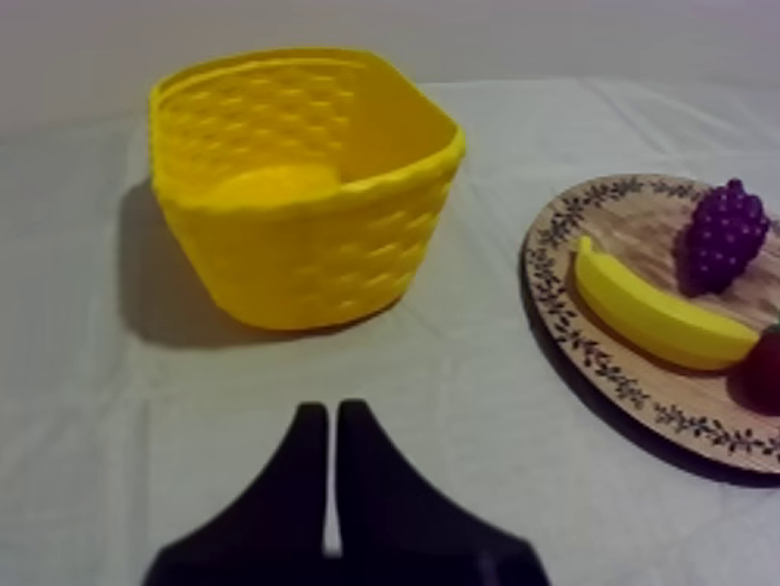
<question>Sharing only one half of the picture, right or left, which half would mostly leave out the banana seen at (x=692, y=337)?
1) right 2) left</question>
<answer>2</answer>
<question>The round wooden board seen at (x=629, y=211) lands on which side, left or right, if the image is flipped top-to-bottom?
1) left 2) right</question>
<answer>2</answer>
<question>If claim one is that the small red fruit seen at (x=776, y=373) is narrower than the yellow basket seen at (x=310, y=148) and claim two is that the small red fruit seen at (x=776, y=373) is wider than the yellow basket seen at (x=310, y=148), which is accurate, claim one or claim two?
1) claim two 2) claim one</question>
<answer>2</answer>
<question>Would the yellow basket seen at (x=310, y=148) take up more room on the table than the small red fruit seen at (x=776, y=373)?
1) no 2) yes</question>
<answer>2</answer>
